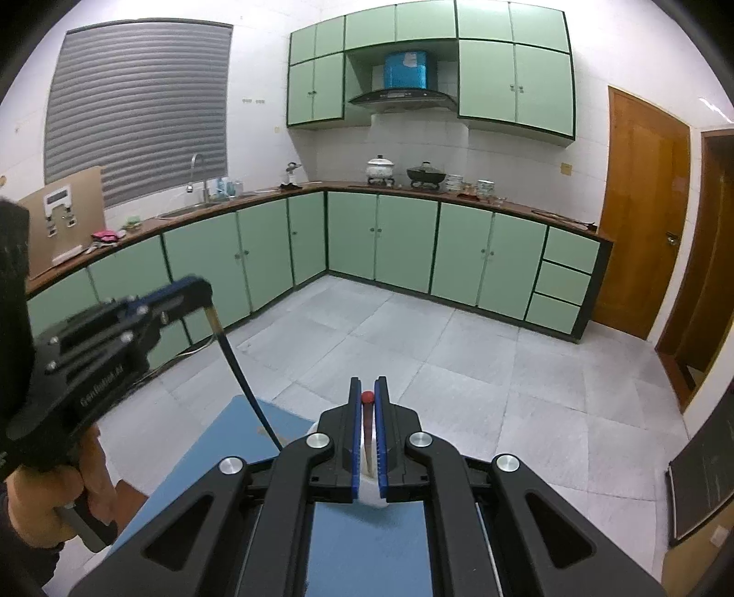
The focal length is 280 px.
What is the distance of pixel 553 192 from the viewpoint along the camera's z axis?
1.698 meters

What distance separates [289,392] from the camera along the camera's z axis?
1274mm

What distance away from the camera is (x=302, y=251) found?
82.63 inches

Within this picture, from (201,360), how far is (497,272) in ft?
6.323

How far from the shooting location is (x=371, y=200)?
6.447ft

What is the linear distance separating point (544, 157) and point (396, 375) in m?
1.959

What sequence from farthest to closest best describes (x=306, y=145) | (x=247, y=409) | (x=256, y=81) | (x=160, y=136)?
1. (x=306, y=145)
2. (x=256, y=81)
3. (x=160, y=136)
4. (x=247, y=409)

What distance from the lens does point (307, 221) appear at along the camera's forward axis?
6.737 ft

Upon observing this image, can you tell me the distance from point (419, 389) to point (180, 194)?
1975 millimetres

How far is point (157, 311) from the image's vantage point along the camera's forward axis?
4.60 inches

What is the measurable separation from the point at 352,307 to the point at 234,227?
3.179ft

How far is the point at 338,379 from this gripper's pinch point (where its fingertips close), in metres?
1.280

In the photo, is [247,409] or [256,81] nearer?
[247,409]

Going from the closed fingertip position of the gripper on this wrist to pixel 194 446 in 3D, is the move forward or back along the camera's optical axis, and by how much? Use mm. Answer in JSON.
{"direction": "forward", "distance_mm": 324}

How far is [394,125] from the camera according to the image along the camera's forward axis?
6.840ft

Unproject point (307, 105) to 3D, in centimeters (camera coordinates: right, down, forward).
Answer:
(-51.4, -179.0, 191.2)

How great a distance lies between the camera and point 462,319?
1885mm

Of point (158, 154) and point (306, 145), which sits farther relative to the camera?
point (306, 145)

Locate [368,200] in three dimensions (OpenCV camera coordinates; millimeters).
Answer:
(8, -831, 1983)

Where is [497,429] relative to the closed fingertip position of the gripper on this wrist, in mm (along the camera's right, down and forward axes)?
(578, 482, 951)

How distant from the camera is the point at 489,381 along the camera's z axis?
135.1cm

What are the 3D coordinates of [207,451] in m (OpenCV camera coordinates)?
(-0.321, 0.277, 0.449)

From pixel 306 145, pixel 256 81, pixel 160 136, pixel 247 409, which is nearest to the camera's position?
pixel 247 409

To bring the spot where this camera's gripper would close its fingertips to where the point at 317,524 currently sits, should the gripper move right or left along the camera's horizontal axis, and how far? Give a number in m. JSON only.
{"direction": "left", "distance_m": 0.081}

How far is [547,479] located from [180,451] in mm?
1525

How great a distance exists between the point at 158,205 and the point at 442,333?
6.834 ft

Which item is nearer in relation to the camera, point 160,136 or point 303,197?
point 160,136
